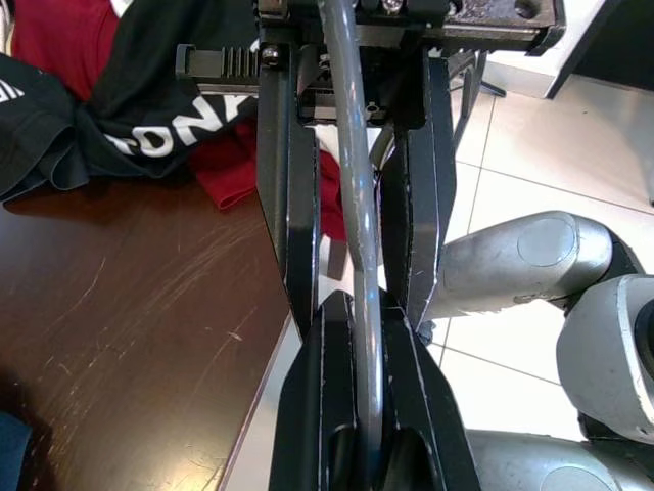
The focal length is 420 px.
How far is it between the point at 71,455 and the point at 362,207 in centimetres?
29.6

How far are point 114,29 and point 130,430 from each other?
1.000 ft

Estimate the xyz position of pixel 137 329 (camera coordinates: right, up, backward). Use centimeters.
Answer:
(-14.1, -6.3, -30.3)

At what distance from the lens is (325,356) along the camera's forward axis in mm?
74

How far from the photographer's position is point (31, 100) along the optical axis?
0.992 ft

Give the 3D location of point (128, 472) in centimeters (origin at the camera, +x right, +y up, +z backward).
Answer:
(-12.6, -14.2, -25.6)

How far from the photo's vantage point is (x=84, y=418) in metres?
0.273

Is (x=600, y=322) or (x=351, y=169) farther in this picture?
(x=600, y=322)

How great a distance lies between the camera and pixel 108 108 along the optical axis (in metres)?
0.324

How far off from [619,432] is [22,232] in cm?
47.0

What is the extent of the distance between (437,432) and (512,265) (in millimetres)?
328

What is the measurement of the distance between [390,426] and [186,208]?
0.325 metres

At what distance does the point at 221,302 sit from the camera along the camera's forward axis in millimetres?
312

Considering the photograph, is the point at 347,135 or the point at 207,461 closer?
the point at 347,135

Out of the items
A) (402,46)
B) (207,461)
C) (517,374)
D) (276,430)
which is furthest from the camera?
(517,374)

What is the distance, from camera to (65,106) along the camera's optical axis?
1.019ft

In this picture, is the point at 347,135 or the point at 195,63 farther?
the point at 195,63

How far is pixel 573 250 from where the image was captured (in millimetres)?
328

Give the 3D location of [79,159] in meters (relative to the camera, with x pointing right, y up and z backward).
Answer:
(-0.190, 0.064, -0.313)

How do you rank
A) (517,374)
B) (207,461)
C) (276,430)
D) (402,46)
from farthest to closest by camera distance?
(517,374) > (207,461) > (402,46) > (276,430)

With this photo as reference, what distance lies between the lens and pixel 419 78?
113 mm

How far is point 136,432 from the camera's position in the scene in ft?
0.879

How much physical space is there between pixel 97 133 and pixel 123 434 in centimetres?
21.4
